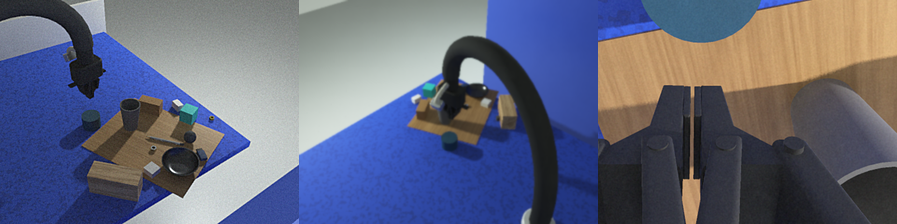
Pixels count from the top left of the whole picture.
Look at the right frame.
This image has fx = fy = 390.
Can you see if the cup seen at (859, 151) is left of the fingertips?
No
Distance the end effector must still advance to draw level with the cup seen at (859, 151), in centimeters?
4.6
